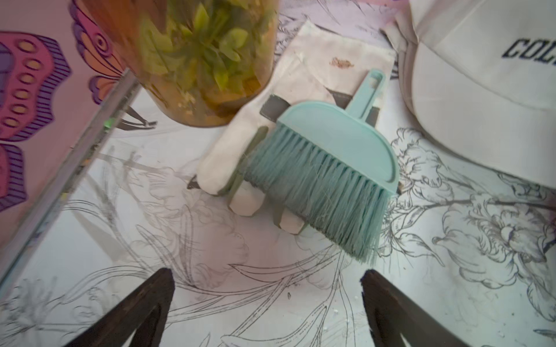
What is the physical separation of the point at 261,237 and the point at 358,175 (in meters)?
0.10

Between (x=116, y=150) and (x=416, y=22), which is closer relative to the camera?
(x=116, y=150)

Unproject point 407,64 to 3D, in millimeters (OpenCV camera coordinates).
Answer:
(168, -120, 235)

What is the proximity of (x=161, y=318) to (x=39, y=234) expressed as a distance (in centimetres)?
17.7

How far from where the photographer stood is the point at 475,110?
19.0 cm

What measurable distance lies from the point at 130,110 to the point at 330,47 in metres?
0.25

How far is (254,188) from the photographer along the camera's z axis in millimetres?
165

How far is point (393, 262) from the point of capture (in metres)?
0.16

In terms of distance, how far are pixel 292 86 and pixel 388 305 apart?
0.20m

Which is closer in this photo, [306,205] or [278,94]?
[306,205]

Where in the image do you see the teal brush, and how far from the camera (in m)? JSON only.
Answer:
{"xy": [324, 167], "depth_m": 0.174}

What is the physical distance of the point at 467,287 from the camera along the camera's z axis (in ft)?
0.51

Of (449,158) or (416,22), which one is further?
(416,22)

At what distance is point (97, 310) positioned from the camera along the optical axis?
0.15 metres

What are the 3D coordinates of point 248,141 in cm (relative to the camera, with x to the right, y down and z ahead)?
(-1.9, -2.5, 18.3)

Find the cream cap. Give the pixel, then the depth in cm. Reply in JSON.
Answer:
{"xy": [481, 90], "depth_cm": 19.1}

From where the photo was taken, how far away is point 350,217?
15.7 cm

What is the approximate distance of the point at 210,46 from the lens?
0.14m

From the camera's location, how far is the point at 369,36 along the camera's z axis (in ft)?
0.90

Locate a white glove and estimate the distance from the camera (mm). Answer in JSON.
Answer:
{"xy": [316, 65], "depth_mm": 242}
